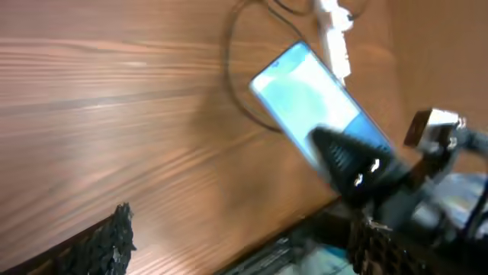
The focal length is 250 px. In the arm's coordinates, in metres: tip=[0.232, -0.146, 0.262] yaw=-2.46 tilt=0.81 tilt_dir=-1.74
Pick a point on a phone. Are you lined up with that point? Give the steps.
Phone: pixel (306, 98)
Going straight down, the gripper lands at: (108, 171)
Offset right in the image ≈ 0.156 m
Offset up in the image ≈ 0.084 m
Image right, in the arm's axes = (cos(yaw), sin(yaw)) = (cos(-2.46), sin(-2.46)) = (-0.777, -0.630)
Image up, in the arm's axes = (-sin(yaw), cos(yaw)) = (0.630, -0.777)
Move = offset right × image right + offset up × image up = 0.156 × (-0.777, -0.630) + 0.084 × (0.630, -0.777) = (-0.068, -0.164) m
Target = tip + move = (0.232, -0.146) + (-0.068, -0.164) = (0.164, -0.310) m
Length of the move = √((-0.068)² + (-0.164)²) = 0.178 m
Lined up (within 0.02 m)? 0.178 ≥ 0.02, so no
